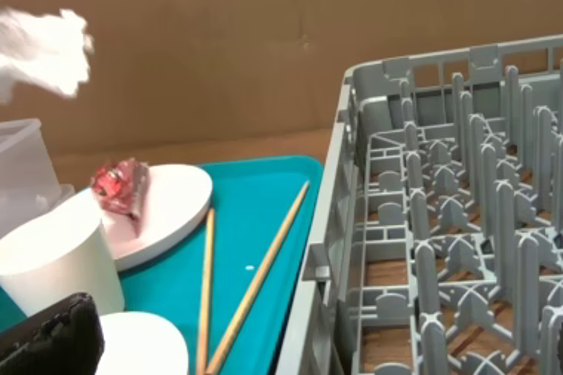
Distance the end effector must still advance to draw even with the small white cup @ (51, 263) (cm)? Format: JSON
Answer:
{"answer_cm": 17.9}
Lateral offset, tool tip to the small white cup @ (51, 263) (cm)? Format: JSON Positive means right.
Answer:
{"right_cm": -18.2}
